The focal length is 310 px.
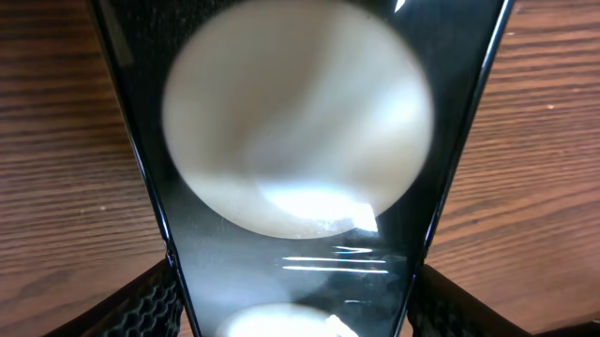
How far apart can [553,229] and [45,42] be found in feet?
0.75

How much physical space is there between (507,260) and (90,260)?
21.4 centimetres

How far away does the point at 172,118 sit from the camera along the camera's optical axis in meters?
0.06

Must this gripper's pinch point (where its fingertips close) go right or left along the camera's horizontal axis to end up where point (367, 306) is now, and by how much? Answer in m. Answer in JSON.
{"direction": "right", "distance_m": 0.022}

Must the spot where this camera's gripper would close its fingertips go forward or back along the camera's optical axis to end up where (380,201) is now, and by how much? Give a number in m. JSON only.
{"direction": "back", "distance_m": 0.019}

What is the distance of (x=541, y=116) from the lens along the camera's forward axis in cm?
11.2

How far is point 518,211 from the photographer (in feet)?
0.49

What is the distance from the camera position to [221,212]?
76mm

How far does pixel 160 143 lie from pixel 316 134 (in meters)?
0.03

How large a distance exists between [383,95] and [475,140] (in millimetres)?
69

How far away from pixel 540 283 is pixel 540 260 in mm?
36

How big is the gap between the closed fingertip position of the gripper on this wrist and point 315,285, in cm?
0.8

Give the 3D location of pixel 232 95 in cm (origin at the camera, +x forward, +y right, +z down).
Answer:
(6.3, -1.4, -1.5)

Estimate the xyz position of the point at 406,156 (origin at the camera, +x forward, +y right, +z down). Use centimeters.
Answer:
(7.0, 2.4, -0.3)

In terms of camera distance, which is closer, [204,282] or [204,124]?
[204,124]

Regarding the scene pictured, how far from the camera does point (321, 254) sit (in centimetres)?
8.4

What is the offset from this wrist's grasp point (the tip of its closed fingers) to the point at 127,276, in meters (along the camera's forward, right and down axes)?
(0.031, -0.072, 0.011)

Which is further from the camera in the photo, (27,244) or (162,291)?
(27,244)

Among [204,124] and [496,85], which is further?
[496,85]

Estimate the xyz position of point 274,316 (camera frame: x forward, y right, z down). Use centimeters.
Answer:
(9.6, -0.8, 4.7)

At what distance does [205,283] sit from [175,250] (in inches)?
0.56

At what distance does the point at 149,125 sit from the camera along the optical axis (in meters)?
0.07

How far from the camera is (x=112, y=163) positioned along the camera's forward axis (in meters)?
0.09

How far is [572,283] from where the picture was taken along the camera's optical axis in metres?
0.22

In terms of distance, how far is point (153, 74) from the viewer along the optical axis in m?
0.06
